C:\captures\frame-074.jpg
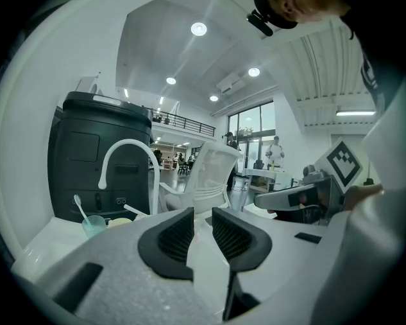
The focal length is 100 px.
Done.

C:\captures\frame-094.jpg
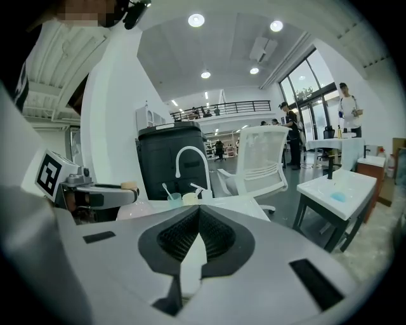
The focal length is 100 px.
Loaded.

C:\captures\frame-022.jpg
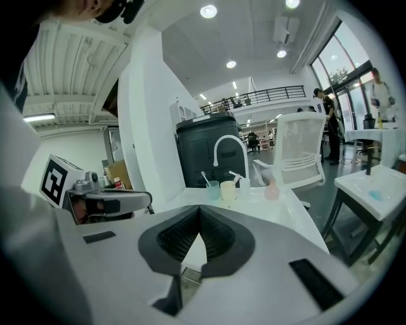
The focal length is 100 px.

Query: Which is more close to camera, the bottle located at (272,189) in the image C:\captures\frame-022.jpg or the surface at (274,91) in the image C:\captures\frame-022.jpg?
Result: the bottle located at (272,189) in the image C:\captures\frame-022.jpg
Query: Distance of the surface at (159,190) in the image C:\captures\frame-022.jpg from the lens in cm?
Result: Approximately 57cm.
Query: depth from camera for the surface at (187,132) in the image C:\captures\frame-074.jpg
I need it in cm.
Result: Approximately 578cm.
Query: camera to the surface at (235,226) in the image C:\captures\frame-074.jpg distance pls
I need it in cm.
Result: It's about 7cm away.
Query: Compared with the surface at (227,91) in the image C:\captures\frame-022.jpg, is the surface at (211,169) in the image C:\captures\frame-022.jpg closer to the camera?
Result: Yes.
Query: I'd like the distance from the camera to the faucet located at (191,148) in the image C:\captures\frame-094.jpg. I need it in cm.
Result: It's 48cm away.
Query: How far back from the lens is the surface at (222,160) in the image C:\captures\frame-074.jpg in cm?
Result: It's about 65cm away.
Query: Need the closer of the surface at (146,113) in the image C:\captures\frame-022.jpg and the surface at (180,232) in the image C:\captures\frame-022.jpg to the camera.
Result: The surface at (180,232) in the image C:\captures\frame-022.jpg is nearer.
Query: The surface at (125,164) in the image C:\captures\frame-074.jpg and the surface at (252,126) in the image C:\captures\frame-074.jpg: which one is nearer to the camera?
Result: The surface at (125,164) in the image C:\captures\frame-074.jpg, I think.
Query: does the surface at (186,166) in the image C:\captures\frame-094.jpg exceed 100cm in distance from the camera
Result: No.
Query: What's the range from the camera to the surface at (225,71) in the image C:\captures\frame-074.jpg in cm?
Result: Its depth is about 342cm.
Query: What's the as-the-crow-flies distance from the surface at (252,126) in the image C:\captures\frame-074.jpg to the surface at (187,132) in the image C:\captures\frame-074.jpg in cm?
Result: Looks like 385cm.
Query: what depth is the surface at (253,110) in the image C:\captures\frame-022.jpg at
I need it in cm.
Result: Estimated at 460cm.
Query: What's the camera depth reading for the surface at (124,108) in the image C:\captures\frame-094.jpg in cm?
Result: 50cm, roughly.
